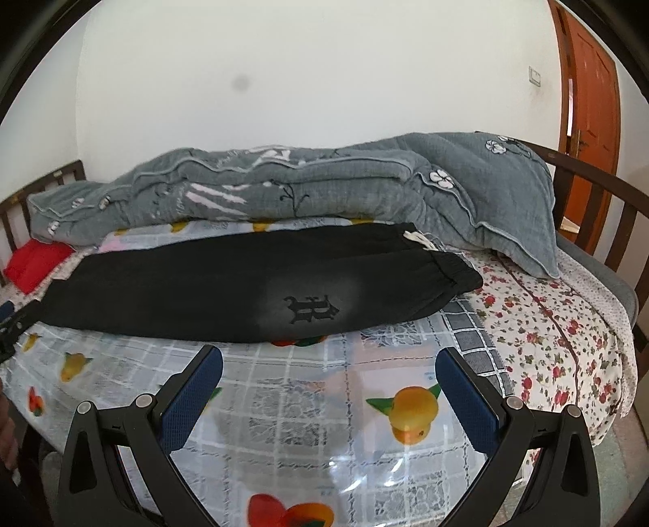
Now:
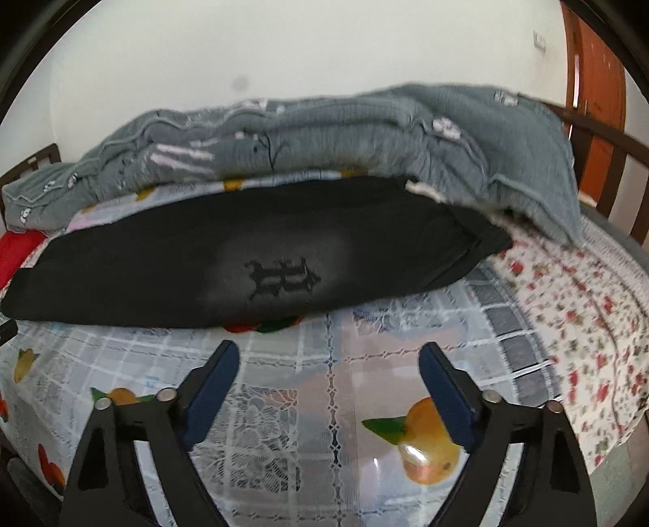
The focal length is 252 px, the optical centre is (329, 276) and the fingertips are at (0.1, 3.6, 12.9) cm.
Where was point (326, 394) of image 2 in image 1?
[344, 383]
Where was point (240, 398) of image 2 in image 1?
[287, 387]
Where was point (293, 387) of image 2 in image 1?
[322, 380]
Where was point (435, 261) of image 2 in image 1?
[419, 298]
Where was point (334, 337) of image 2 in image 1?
[348, 349]
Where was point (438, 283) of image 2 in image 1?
[421, 315]
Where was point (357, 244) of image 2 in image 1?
[365, 286]
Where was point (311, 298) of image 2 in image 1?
[333, 324]
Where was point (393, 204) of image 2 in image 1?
[394, 254]
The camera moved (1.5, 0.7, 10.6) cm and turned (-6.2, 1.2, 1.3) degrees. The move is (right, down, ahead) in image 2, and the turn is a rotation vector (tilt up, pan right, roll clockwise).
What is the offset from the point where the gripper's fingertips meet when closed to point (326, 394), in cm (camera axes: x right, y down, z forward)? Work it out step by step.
Same point in image 1: (344, 383)
Lens distortion: small
Corrected for the turn = (344, 383) rotated by (6.2, -1.2, -1.3) degrees = (340, 352)
Parallax in y = 352 - 394 = -42 px
Pixels from centre = 352 - 276 = 76 px
Depth = (focal length * move down - pixels from centre * move ahead) / parallax = (252 * 0.7 - 76 * 10.6) / (-42) = (176.4 - 805.6) / (-42) = -629.2 / (-42) = 15.0 cm
Right of the camera: about -0.2 cm
Down from the camera: about 7.7 cm
Offset = (right, down, depth) - fingertips = (-0.2, 7.7, 15.0) - (0.1, 3.6, 12.9) = (-0.3, 4.1, 2.1) cm
Is that point where the fingertips would close? no
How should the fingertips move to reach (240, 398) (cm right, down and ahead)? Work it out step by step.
Same point in image 1: (287, 387)
Lens distortion: too large to triangulate
Depth by eye: about 15.5 cm
Right of the camera: about -6.3 cm
Down from the camera: about 8.7 cm
Offset = (right, down, depth) - fingertips = (-6.3, 8.7, 15.5) - (0.1, 3.6, 12.9) = (-6.4, 5.1, 2.6) cm
Is that point where the fingertips would close? no
